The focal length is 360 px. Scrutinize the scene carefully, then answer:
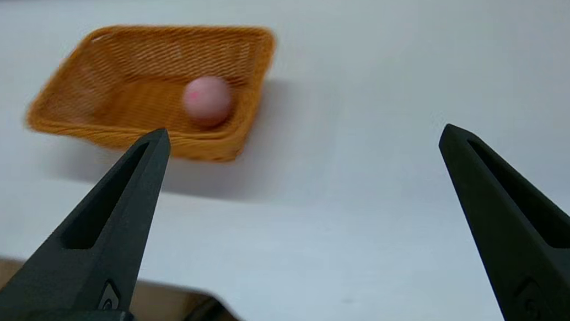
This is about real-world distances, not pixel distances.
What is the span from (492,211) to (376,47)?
48.7 cm

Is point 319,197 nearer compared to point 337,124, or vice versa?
point 319,197

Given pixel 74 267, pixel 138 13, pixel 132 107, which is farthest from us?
pixel 138 13

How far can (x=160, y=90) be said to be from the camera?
539 mm

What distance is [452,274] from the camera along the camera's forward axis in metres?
0.336

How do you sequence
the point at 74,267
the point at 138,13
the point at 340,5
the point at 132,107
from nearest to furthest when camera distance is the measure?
the point at 74,267
the point at 132,107
the point at 340,5
the point at 138,13

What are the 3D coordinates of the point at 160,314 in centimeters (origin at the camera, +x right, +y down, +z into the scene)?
(-12.2, 15.0, 34.5)

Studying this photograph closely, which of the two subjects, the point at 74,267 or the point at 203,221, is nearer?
the point at 74,267

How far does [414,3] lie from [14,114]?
0.690m

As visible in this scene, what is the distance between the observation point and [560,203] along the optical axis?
0.361 metres

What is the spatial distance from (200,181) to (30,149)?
0.947ft

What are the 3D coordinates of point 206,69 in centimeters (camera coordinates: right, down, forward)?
(-11.4, -13.2, 51.1)

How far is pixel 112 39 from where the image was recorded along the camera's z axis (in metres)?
0.510

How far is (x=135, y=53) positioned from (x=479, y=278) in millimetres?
519

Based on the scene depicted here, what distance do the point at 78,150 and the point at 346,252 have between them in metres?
0.399

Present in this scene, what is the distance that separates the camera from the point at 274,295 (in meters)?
0.345

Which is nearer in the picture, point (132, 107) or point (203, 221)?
point (203, 221)

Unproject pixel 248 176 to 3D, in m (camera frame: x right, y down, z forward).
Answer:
(-0.045, 0.020, 0.432)

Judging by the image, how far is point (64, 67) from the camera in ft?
1.566

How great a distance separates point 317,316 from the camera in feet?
1.081

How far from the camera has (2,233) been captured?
0.428 meters

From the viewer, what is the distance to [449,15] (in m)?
0.562

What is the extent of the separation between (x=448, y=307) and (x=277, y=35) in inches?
18.33
